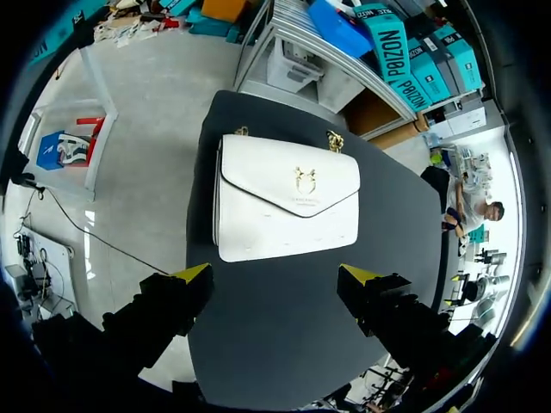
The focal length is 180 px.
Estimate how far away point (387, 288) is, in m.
0.06
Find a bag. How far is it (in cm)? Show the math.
Position in the image: (286, 195)
Endpoints: (284, 255), (288, 142)
Span in the image = √((288 − 284)² + (255 − 142)²) = 113 px
Physical span ≈ 13.0 cm
Depth = focal length × physical span ÷ span in the image = 180 × 13.0 ÷ 113 = 20.7 cm
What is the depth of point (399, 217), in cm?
43.8
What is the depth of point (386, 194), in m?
0.41
